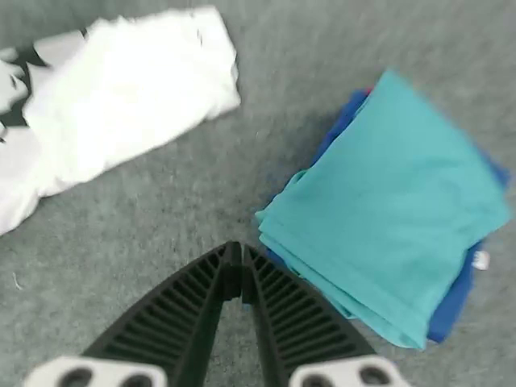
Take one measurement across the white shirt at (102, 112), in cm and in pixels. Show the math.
True span ~ 12.2 cm
Edges: (60, 34), (129, 160)
Apparent span = sqrt((129 - 60)**2 + (160 - 34)**2) = 144 px
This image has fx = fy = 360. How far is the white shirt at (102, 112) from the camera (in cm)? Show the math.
Distance = focal length * true span / apparent span = 360 * 12.2 / 144 = 30.5 cm
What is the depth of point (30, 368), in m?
0.256
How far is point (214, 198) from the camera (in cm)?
29.7
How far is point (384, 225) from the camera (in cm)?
24.7
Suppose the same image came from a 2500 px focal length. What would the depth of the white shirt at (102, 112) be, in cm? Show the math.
Distance = focal length * true span / apparent span = 2500 * 12.2 / 144 = 211.8 cm
